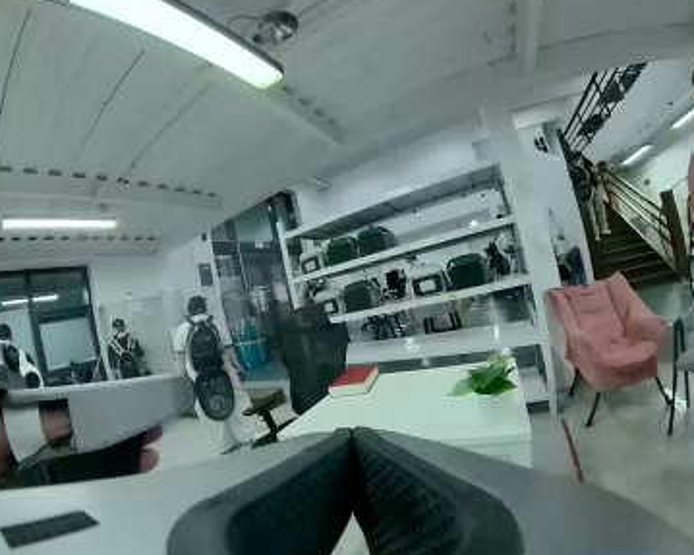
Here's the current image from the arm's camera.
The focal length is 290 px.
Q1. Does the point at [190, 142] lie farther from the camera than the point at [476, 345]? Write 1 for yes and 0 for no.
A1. 1

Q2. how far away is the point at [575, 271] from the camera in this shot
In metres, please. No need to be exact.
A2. Around 3.8 m

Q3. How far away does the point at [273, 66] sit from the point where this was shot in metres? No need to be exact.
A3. Around 1.5 m

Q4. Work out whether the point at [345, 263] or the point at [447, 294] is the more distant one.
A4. The point at [345, 263]

